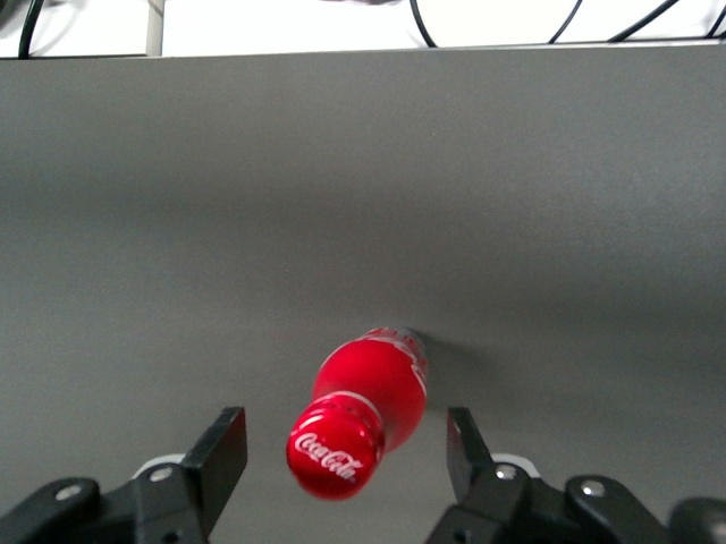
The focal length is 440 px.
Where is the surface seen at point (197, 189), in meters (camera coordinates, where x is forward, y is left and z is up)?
(0.325, 0.127, 0.062)

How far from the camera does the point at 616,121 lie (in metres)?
0.295

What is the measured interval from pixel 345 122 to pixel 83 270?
0.229m

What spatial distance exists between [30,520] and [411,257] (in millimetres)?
246

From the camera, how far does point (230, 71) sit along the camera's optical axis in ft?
1.075

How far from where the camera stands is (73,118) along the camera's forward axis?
1.114 ft

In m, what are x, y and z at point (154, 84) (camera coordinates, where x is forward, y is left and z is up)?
(0.334, 0.164, 0.145)

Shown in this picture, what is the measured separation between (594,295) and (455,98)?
0.166 meters

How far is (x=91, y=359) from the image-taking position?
0.327m

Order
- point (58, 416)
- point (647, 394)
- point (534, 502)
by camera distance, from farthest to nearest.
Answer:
point (58, 416) > point (647, 394) > point (534, 502)

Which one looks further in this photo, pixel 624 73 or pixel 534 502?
pixel 624 73

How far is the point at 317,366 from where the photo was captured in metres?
0.307

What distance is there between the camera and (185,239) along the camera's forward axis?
324 mm

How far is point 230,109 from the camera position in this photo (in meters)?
0.326

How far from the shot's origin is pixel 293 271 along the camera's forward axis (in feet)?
1.028

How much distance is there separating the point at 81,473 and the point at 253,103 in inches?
11.98

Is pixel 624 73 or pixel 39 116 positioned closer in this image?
pixel 624 73

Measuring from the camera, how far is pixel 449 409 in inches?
5.55

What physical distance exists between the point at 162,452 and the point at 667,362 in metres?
0.354

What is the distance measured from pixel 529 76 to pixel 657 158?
0.102m

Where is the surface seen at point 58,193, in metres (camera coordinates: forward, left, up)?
(0.338, 0.242, 0.062)

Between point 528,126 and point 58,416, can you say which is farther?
point 58,416

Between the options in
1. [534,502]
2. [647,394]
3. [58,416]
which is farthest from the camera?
[58,416]
